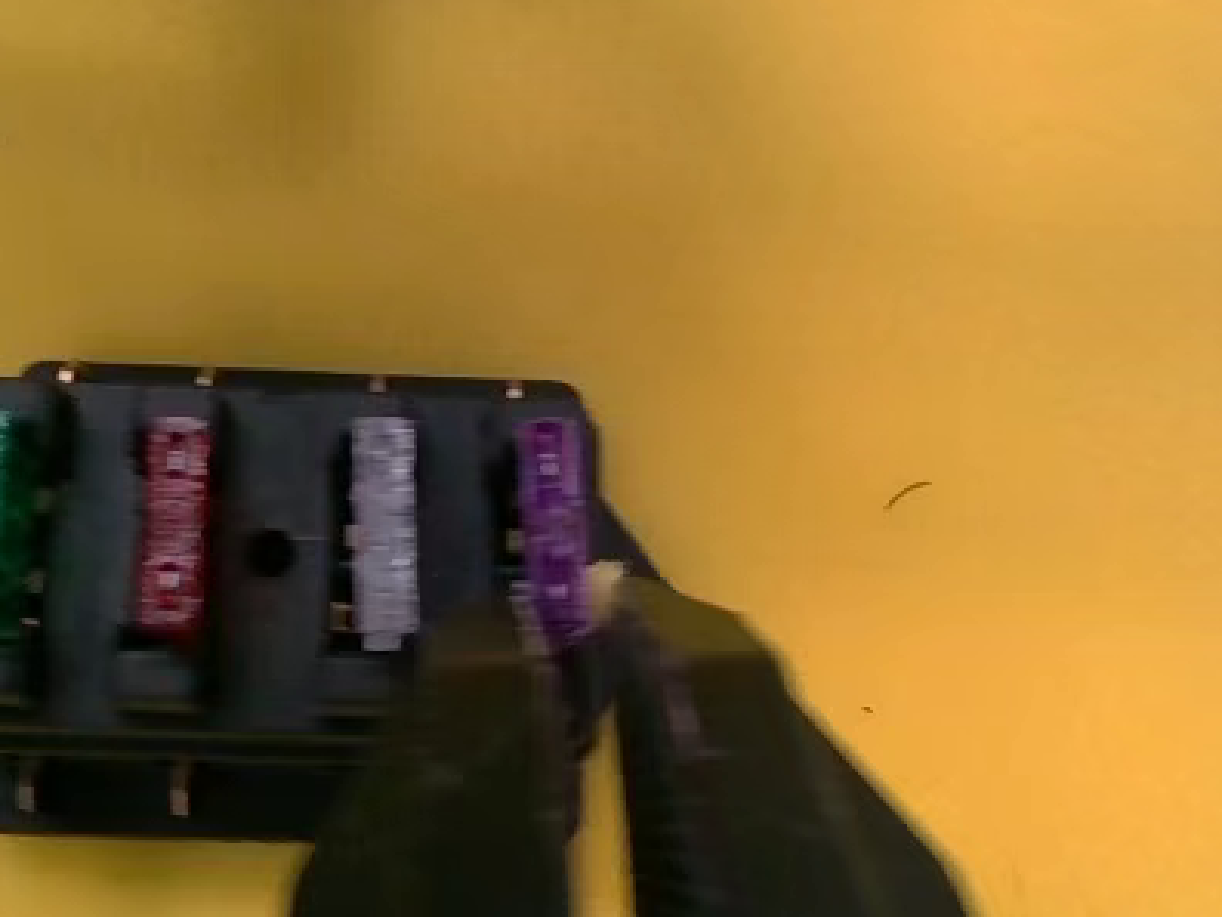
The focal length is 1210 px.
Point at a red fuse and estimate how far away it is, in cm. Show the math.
Position in the image: (177, 443)
Endpoints: (165, 637), (180, 419)
Span in the image = √((180 - 165)² + (637 - 419)²) = 219 px
Physical span ≈ 2.2 cm
Depth = focal length × physical span / span in the image = 1210 × 2.2 / 219 = 12.2 cm
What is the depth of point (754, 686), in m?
0.080
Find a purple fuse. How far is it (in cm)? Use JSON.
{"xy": [547, 443], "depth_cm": 11.9}
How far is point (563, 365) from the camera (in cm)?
14.4
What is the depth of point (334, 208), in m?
0.147
